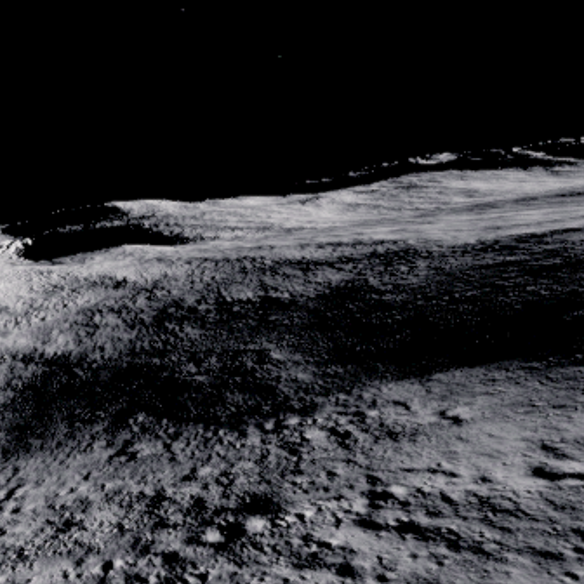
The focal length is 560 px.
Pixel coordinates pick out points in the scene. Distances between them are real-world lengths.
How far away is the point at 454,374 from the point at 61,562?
21.2m

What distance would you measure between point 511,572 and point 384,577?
259cm

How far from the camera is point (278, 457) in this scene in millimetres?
26029

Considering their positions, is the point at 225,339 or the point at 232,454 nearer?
the point at 232,454

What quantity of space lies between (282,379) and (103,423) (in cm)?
1279

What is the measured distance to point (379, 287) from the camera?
58.5m

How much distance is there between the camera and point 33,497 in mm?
28569

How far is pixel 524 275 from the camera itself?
47.9m

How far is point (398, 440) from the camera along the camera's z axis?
24269 mm

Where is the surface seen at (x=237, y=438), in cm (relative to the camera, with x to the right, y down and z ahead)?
(-306, 742, 3073)

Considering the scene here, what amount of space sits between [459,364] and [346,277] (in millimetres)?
34977

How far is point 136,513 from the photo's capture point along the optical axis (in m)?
23.1

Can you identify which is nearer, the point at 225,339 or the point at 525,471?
the point at 525,471

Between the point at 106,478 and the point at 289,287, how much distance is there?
138ft

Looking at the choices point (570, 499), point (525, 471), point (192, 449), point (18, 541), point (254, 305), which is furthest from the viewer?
point (254, 305)

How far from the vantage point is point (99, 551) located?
19479 millimetres

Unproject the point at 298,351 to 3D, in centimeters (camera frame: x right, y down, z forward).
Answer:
(21, 437, 4514)

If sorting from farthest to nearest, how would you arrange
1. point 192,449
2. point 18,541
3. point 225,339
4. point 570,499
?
1. point 225,339
2. point 192,449
3. point 18,541
4. point 570,499

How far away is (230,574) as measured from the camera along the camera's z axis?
15.6 m

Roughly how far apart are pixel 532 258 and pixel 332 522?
43.1m

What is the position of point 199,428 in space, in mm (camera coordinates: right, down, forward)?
(-5683, 7787, 34298)

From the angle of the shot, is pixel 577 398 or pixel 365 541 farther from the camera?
pixel 577 398

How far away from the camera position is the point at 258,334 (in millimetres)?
52568
